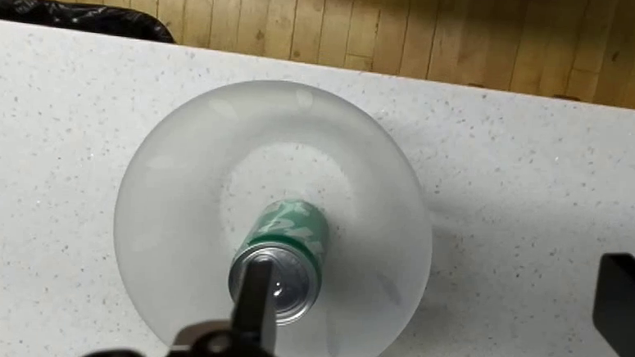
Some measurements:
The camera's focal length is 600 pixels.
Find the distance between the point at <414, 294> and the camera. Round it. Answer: 40 centimetres, roughly.
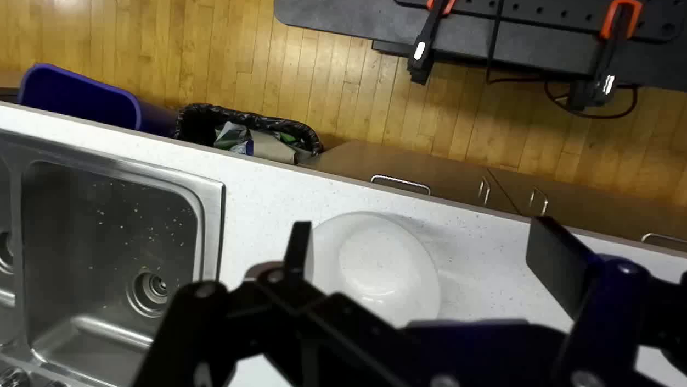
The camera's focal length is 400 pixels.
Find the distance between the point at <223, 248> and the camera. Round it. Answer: 65 centimetres, roughly.
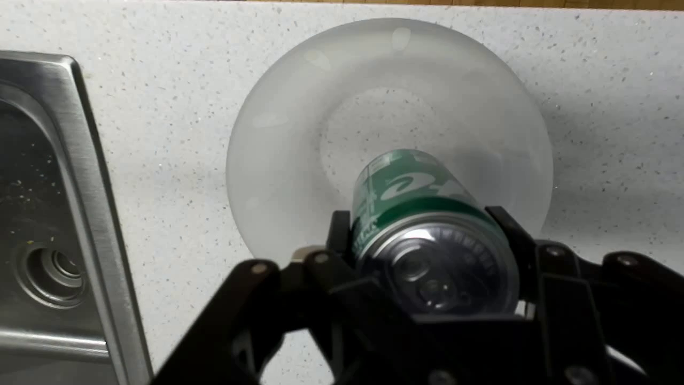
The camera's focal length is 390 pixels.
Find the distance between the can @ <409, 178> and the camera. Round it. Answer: 16 centimetres, roughly.
